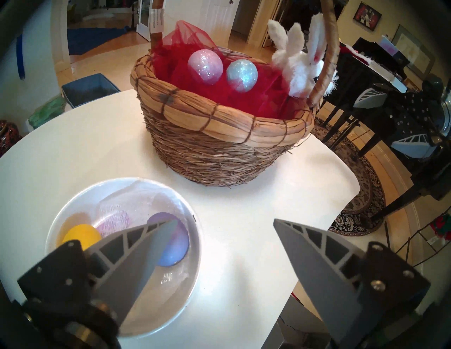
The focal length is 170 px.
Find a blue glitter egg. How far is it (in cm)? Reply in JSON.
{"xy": [241, 75], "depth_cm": 19.6}
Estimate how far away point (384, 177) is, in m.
1.886
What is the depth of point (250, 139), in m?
0.156
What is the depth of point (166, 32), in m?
2.526
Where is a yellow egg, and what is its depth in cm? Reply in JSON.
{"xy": [82, 236], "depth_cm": 12.5}
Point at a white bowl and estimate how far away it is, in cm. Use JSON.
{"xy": [168, 305], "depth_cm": 13.5}
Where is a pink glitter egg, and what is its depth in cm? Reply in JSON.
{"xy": [206, 66], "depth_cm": 17.5}
